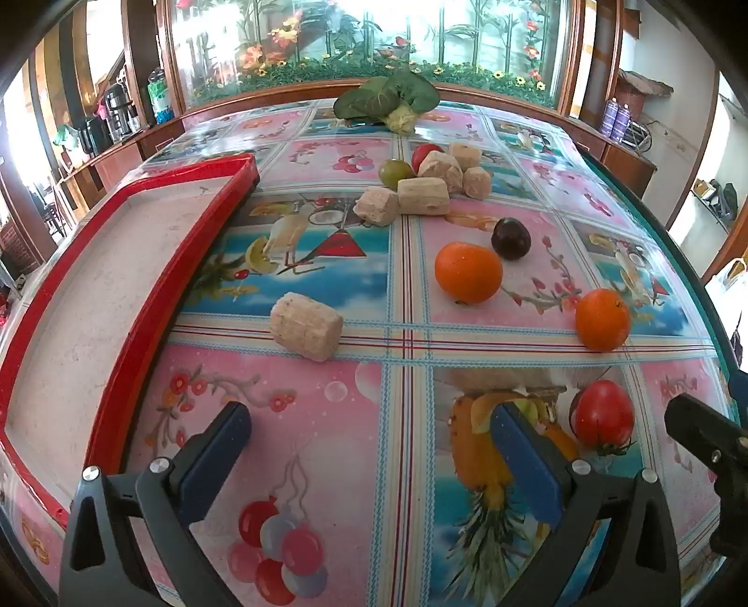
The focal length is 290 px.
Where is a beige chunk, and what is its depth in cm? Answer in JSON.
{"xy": [305, 325], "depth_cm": 11.2}
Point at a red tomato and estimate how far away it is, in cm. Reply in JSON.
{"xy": [424, 148], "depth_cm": 20.7}
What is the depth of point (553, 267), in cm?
16.7
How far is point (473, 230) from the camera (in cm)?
18.5
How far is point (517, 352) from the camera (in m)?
0.129
